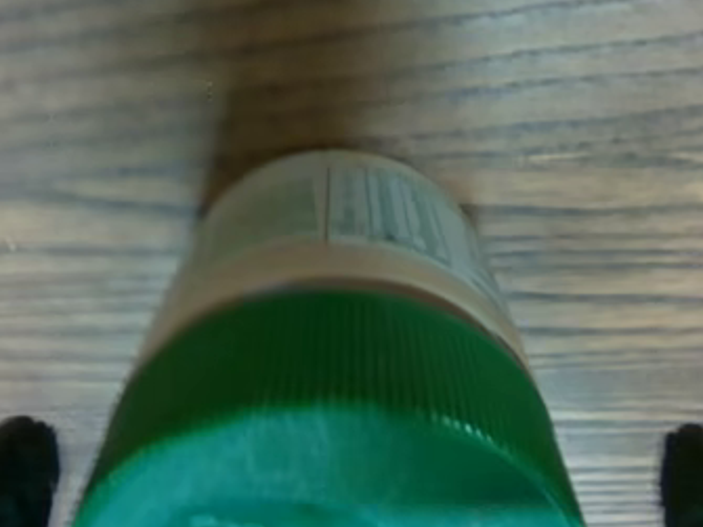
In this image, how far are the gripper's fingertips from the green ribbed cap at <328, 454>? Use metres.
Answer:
0.027 m
